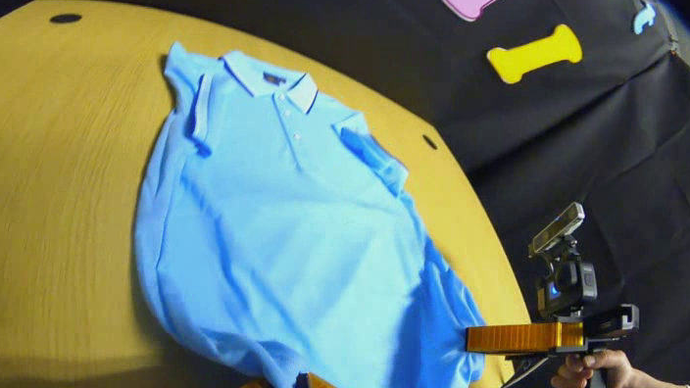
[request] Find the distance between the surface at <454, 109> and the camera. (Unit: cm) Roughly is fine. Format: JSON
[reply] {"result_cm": 91}
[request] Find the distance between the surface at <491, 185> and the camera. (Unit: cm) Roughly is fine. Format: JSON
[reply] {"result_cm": 98}
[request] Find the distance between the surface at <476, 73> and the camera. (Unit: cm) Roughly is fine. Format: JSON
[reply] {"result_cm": 74}
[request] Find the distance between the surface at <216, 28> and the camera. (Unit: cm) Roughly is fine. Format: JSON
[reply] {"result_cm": 49}
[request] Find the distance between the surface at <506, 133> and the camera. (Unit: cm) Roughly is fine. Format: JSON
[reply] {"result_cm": 98}
